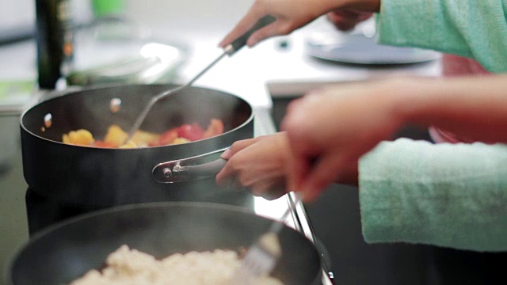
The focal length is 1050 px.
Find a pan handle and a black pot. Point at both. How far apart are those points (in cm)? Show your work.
Pan handle: pixel (188, 169), depth ≈ 108.5 cm
Black pot: pixel (125, 164), depth ≈ 109.0 cm
Offset across the image ≈ 6.6 cm
Depth offset = 109.0 − 108.5 = 0.5 cm
Distance = √(offset across the image² + depth offset²) = √(6.6² + 0.5²) = 6.6 cm
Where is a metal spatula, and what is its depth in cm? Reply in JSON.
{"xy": [226, 51], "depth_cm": 129.5}
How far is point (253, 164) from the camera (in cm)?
107.0
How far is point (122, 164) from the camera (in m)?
1.090
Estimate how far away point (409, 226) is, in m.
1.186
